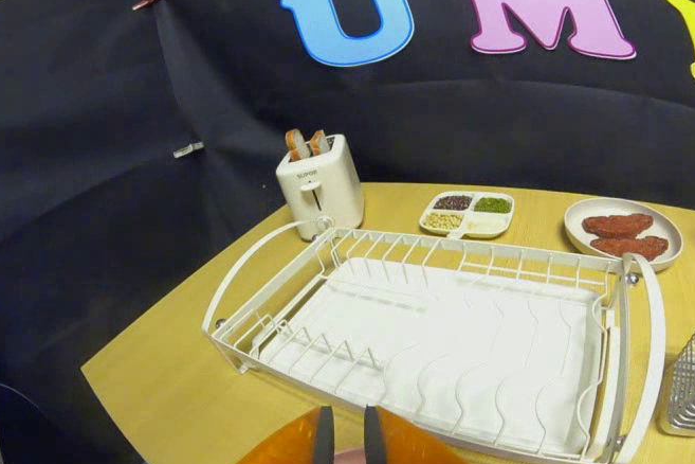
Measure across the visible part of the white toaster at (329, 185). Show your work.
Actual span ~ 12.8 cm
Edges: (285, 200), (358, 176)
Apparent span = sqrt((358 - 285)**2 + (200 - 176)**2) = 77 px
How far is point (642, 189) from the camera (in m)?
0.51
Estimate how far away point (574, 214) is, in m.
0.47
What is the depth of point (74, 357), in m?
0.67
